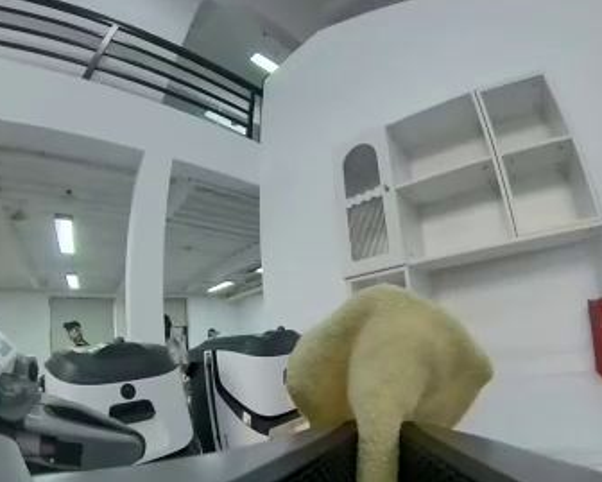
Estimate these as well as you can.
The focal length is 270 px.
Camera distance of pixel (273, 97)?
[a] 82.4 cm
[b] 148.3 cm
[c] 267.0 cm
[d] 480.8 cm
c
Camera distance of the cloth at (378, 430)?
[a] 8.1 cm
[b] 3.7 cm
a
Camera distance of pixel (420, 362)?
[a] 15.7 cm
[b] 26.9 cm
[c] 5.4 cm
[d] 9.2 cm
d
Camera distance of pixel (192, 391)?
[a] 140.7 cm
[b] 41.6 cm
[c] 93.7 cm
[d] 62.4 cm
a
